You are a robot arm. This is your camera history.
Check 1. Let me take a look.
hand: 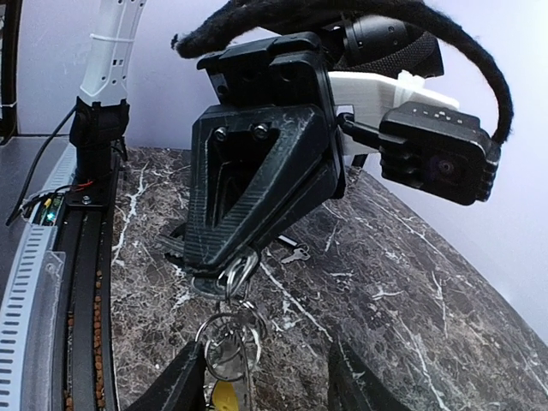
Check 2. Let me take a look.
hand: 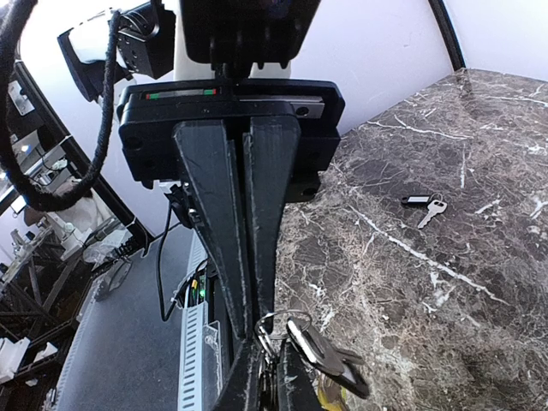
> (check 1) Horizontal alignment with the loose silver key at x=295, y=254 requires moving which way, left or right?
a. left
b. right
b
